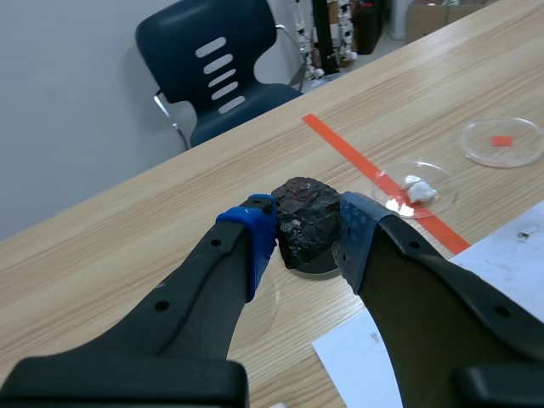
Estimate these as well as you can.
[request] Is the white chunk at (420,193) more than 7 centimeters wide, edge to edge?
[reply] No.
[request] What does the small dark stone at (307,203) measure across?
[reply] 3 centimeters.
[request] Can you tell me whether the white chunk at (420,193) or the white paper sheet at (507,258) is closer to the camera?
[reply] The white paper sheet.
